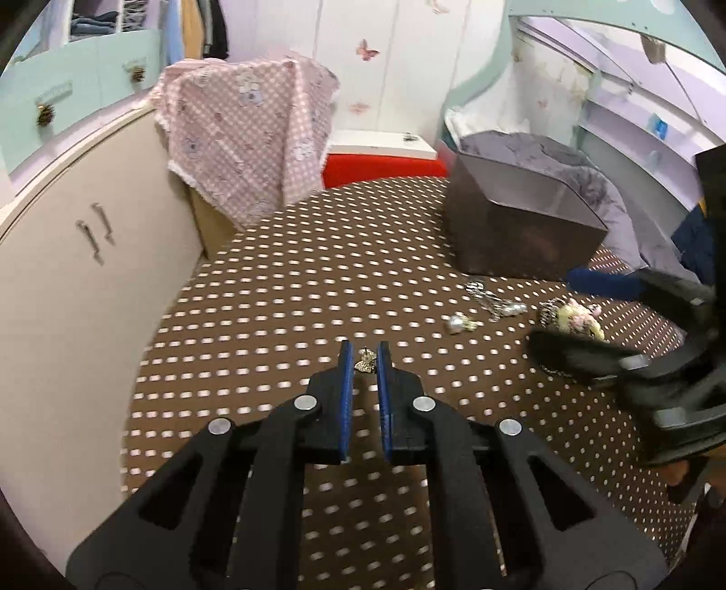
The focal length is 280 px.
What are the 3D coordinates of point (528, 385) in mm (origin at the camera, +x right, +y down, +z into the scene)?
(106, 68, 149)

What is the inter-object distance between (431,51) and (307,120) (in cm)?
103.6

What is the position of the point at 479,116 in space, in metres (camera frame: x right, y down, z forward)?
(0.716, -1.020, 1.423)

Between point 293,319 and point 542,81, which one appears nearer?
point 293,319

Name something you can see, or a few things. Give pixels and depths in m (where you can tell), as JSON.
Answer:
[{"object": "cream cabinet", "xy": [68, 254]}, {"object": "dark metal box", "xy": [522, 232], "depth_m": 0.184}, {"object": "small gold earring", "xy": [365, 362], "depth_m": 0.154}, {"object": "pearl earring", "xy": [459, 322], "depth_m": 0.173}, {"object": "polka-dot bench", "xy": [272, 318], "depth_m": 0.169}]

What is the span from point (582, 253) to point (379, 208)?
20.2 centimetres

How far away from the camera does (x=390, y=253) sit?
223 millimetres

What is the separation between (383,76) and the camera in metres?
1.246

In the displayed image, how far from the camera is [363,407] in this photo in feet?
0.446

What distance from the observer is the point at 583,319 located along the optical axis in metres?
0.173

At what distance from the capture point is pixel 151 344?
0.460ft

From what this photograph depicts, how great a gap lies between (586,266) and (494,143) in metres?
1.288

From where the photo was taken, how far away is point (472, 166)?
0.239 metres

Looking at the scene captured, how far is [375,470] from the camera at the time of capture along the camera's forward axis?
112 mm

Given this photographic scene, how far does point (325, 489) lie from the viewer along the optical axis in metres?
0.103

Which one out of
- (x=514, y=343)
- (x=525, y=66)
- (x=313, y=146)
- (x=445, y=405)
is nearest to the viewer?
(x=445, y=405)

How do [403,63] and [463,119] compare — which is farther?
[463,119]

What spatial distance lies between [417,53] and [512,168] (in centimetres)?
146.3
